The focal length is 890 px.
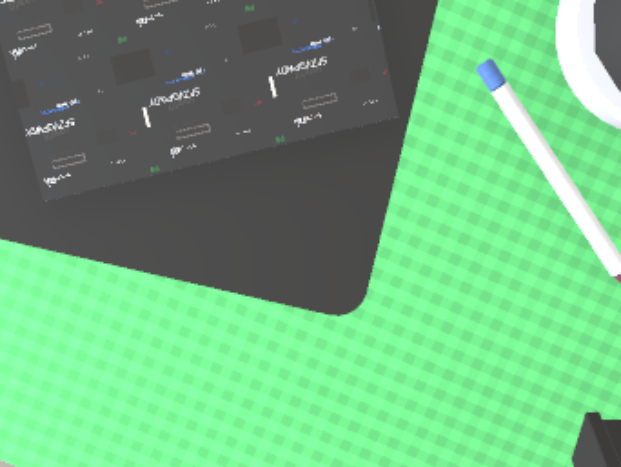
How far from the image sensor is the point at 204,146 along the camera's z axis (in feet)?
1.265

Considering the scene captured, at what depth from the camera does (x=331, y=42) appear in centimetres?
38.2

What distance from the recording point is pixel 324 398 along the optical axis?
0.404 metres

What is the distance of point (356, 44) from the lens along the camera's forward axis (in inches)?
15.06

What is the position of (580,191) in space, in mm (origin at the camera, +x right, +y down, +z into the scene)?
(118, -18, 397)

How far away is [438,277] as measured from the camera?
0.400 m

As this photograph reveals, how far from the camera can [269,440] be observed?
40.5cm

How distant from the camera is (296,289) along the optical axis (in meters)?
0.399

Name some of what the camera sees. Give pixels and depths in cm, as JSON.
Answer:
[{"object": "pen", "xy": [556, 175], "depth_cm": 38.8}]

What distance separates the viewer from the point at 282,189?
39.6 centimetres
